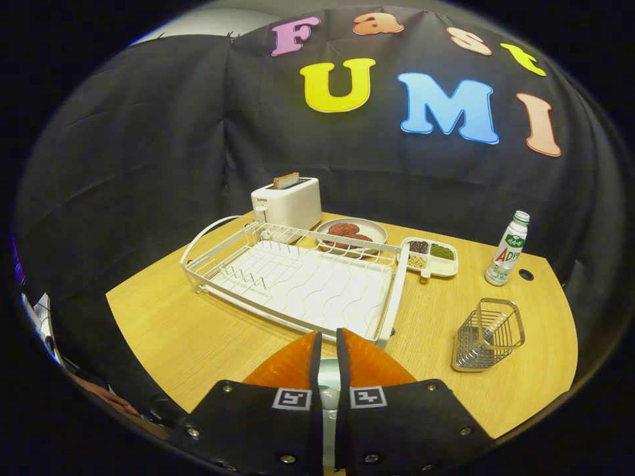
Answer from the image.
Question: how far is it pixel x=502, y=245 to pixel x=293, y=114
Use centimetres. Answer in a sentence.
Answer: The distance separating pixel x=502, y=245 and pixel x=293, y=114 is roughly 87.0cm.

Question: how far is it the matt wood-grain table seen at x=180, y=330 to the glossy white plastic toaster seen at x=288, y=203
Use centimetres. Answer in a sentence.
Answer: The distance separating the matt wood-grain table seen at x=180, y=330 and the glossy white plastic toaster seen at x=288, y=203 is roughly 41.3cm.

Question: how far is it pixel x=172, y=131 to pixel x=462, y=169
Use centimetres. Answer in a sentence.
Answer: The distance separating pixel x=172, y=131 and pixel x=462, y=169 is roughly 110.2cm.

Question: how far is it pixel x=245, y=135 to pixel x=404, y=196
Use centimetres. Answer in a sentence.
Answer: The distance separating pixel x=245, y=135 and pixel x=404, y=196 is roughly 74.1cm.

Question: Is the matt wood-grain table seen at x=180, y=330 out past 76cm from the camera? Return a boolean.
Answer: False

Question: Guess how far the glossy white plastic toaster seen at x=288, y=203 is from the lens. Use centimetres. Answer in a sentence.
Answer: The depth of the glossy white plastic toaster seen at x=288, y=203 is 53.6cm.

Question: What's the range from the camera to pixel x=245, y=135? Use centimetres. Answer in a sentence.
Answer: Looking through the camera, pixel x=245, y=135 is about 84.1cm away.

